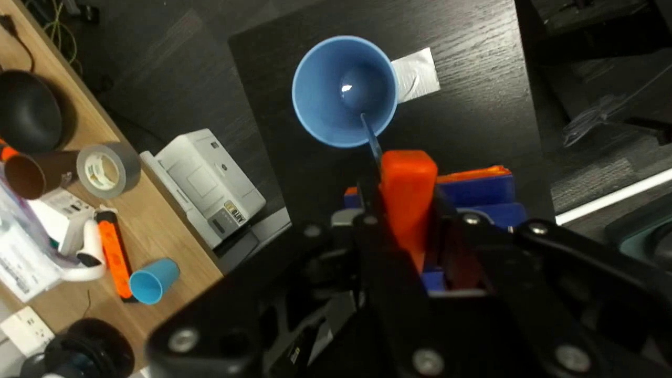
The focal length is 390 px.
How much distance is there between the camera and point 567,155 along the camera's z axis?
127.0cm

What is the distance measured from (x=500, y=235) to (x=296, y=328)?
0.07m

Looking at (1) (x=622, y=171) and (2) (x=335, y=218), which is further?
(1) (x=622, y=171)

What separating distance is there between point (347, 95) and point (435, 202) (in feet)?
0.99

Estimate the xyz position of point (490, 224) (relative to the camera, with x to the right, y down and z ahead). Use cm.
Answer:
(5.0, 1.1, 12.7)

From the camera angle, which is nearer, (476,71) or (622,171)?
(476,71)

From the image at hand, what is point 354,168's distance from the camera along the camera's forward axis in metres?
0.50

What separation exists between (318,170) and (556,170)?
1082 millimetres

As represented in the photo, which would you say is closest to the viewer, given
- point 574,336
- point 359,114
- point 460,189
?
point 574,336

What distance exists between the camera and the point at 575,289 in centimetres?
11.0

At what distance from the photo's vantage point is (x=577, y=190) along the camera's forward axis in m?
1.29

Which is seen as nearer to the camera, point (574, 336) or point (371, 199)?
point (574, 336)

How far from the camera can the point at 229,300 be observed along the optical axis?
0.09 m

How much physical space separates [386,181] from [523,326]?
0.08 m

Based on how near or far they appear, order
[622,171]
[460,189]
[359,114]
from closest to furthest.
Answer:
[460,189]
[359,114]
[622,171]

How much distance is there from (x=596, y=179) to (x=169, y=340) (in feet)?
4.88

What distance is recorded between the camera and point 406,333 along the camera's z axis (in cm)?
7.2

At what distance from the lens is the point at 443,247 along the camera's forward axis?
14.2 centimetres

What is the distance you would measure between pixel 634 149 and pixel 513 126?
1.08 m

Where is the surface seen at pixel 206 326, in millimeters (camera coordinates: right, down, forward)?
(-28, 29, 82)

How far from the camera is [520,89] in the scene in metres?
0.44

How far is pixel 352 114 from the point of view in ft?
1.38

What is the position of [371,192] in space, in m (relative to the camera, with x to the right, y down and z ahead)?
(0.013, 0.001, 0.151)
